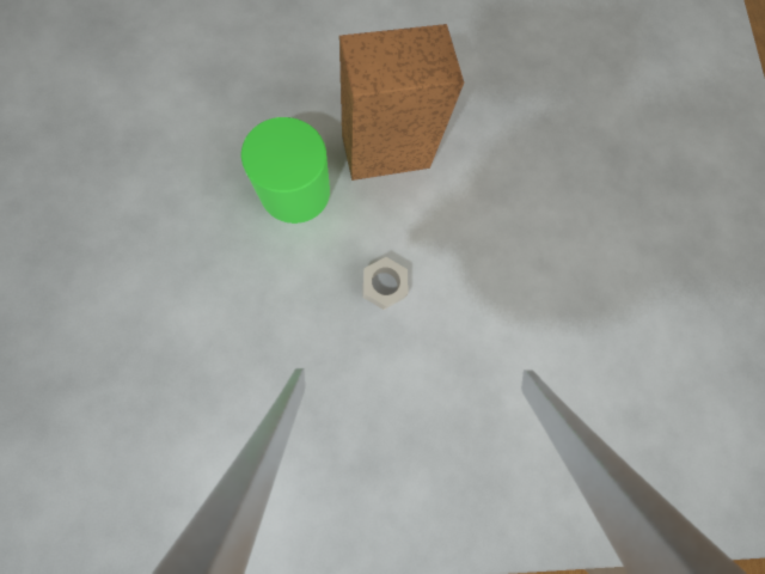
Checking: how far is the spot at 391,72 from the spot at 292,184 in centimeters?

9.0 cm

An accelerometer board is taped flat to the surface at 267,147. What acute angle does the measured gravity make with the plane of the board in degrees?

90°

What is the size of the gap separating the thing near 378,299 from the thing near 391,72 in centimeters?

7.2 cm

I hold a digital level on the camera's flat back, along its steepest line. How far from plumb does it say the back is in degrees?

77°

